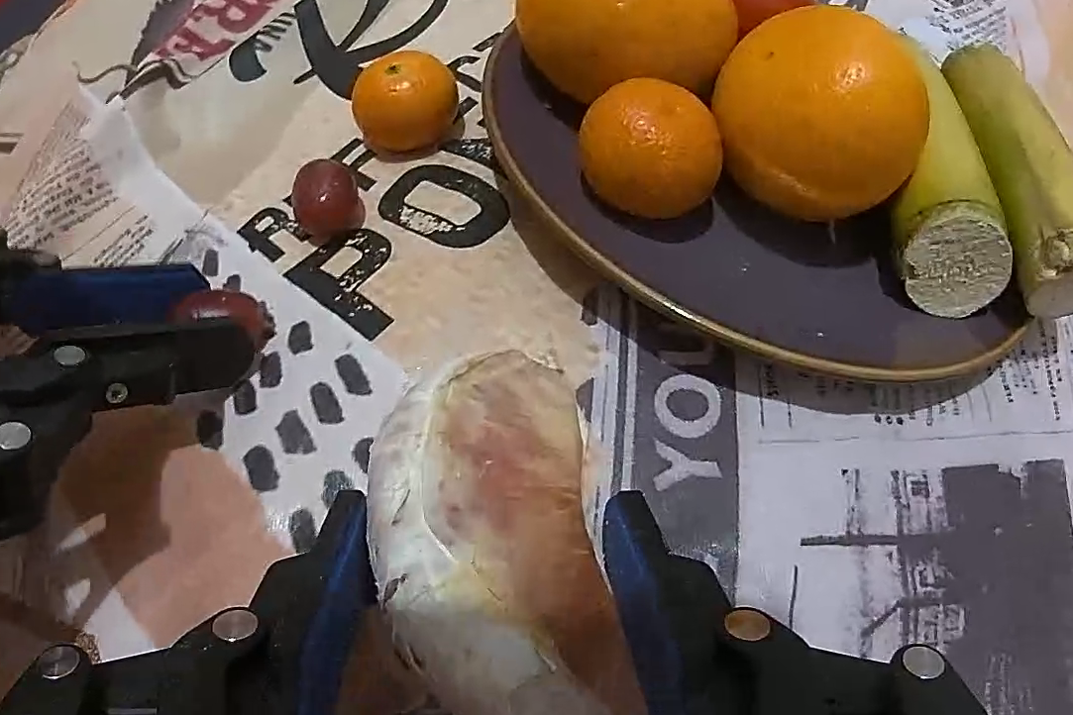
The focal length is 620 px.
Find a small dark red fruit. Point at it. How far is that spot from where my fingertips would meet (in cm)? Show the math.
Where the fingertips would meet: at (489, 530), depth: about 12.9 cm
Small dark red fruit: at (329, 207), depth: about 16.6 cm
Ahead = object depth - fingertip depth = 16.6 - 12.9 = 3.7 cm
Right of the fingertips: about -4.5 cm
Down from the fingertips: about -8.0 cm
Distance = sqrt(ahead^2 + right^2 + down^2) = sqrt(3.7^2 + (-4.5)^2 + (-8.0)^2) = 9.9 cm
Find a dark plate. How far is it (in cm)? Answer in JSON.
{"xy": [812, 297], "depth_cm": 14.2}
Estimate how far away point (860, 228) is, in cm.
15.5
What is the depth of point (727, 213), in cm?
16.0
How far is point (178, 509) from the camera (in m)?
0.128
